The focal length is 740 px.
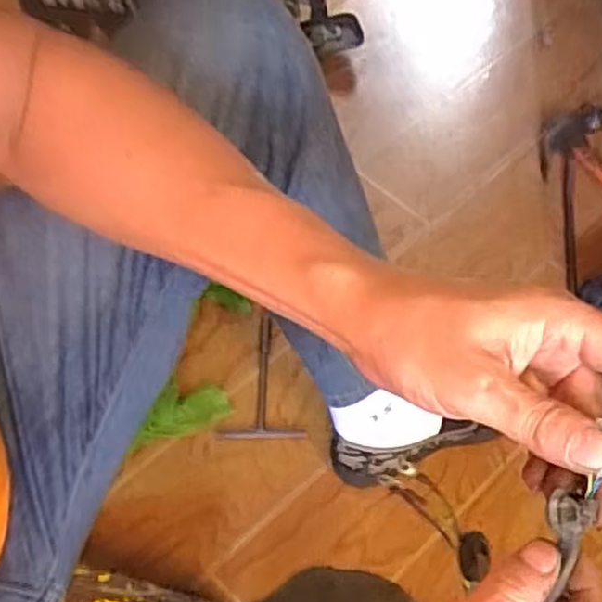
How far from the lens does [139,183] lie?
1.220ft

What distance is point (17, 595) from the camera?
0.489m

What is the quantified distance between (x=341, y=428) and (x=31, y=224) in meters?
0.354

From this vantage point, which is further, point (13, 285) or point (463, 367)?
point (13, 285)

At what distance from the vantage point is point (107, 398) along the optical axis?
0.532m

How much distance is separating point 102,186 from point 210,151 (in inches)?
2.17

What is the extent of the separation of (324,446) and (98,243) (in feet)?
1.310

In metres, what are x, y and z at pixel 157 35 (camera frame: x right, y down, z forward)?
(-0.081, -0.149, 0.495)

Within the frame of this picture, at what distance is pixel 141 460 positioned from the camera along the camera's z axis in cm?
81.9

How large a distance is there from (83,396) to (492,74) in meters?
0.901

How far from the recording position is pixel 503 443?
32.61 inches

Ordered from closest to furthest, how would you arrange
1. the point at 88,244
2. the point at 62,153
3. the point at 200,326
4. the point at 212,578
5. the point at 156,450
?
the point at 62,153 < the point at 88,244 < the point at 212,578 < the point at 156,450 < the point at 200,326

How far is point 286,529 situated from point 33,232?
1.364 feet

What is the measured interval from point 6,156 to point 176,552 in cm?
49.6

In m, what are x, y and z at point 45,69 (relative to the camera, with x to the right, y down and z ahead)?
(-0.111, -0.098, 0.380)

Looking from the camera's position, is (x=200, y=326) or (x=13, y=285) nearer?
(x=13, y=285)

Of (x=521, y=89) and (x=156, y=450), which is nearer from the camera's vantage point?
(x=156, y=450)

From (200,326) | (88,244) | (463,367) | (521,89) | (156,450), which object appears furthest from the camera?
(521,89)

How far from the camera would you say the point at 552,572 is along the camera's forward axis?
0.271m

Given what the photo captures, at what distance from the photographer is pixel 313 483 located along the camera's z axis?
809 millimetres

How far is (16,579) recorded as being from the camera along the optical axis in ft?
1.603

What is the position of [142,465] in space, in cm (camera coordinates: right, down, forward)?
(-17.2, 18.4, 81.6)

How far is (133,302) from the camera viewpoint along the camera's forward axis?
1.716 feet
